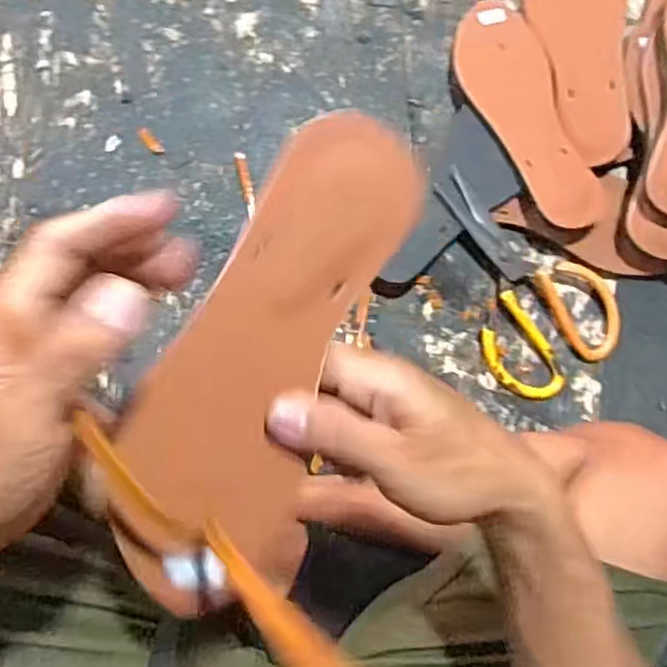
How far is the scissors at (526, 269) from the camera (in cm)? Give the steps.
Edge pixels: (432, 185), (620, 330)
Actual size across the line of sight ≈ 22.2 cm
Apparent size = sqrt((620 - 432)^2 + (330 - 185)^2) = 237 px
Focal length ≈ 690 px
Distance from the camera = focal length * actual size / apparent size = 690 * 22.2 / 237 = 64.6 cm
